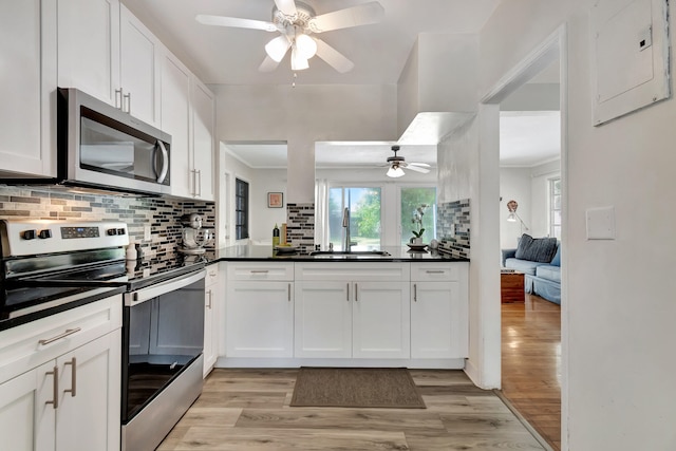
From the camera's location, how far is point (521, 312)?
4.27 meters

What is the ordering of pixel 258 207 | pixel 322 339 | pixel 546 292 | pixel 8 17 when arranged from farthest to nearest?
pixel 258 207
pixel 546 292
pixel 322 339
pixel 8 17

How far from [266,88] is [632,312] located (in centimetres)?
303

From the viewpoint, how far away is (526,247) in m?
6.04

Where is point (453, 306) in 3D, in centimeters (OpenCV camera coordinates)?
(89, 63, 250)

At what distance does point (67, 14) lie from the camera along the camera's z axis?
4.60ft

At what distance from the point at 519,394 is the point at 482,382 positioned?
236 millimetres

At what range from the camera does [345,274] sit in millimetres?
2510

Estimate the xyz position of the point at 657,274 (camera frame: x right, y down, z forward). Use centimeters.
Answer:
(94, 14, 95)

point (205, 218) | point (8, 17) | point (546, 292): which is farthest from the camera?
point (546, 292)

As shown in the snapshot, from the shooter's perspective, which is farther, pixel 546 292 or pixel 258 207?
pixel 258 207

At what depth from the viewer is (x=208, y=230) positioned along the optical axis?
3.02 m

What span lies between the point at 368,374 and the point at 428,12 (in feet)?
8.25

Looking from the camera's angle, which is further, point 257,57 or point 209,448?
point 257,57

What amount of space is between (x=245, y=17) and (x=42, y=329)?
198cm

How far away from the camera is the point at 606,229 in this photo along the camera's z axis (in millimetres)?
1144

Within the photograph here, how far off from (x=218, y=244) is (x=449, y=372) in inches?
90.1

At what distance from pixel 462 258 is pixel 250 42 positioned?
2.25 m

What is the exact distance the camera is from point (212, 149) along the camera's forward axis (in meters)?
3.01

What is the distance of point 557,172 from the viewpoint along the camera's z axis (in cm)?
616

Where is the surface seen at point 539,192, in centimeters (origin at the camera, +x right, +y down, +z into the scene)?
(425, -69, 685)

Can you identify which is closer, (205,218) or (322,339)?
(322,339)

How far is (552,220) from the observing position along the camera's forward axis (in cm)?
661
